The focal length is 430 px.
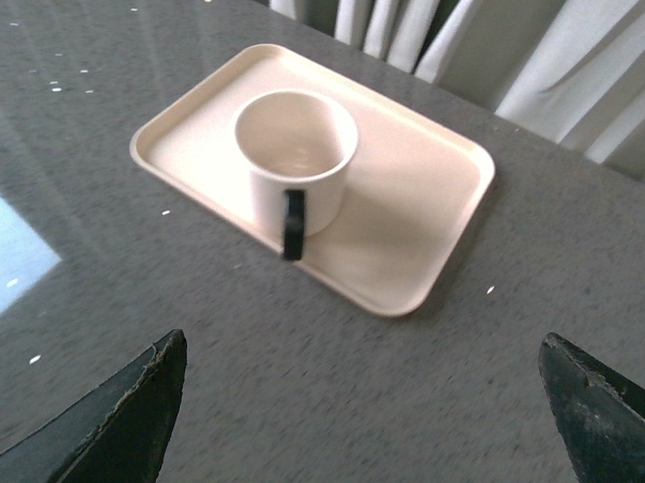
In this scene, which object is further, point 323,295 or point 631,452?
point 323,295

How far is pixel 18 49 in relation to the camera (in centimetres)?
43.0

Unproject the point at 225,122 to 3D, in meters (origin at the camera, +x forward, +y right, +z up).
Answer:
(0.406, -0.092, 0.113)

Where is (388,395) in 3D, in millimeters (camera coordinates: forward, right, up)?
(297, 47, -109)

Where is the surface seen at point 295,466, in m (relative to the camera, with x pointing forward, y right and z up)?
(0.270, -0.017, -0.145)

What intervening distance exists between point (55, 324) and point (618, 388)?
33.3cm

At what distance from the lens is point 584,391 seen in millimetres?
82

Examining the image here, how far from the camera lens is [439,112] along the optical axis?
44.4 cm

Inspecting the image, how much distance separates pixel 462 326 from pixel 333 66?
12.04 inches

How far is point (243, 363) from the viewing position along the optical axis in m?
0.299

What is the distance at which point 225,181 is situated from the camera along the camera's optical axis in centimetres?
37.3

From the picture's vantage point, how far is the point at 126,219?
0.347 m

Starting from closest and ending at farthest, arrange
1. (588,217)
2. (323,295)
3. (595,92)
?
(323,295)
(595,92)
(588,217)

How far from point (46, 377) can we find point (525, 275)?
0.370 meters

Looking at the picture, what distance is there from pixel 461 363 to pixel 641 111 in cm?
27.8

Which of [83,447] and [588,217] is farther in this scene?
[588,217]

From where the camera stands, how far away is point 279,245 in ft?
1.132

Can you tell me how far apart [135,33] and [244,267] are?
1.009 ft

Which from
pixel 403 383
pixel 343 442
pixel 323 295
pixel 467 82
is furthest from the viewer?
pixel 467 82

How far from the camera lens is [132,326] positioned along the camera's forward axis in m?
0.305

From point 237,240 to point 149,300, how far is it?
8.1cm

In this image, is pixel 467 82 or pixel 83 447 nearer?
pixel 83 447

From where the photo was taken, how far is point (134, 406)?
0.075 m
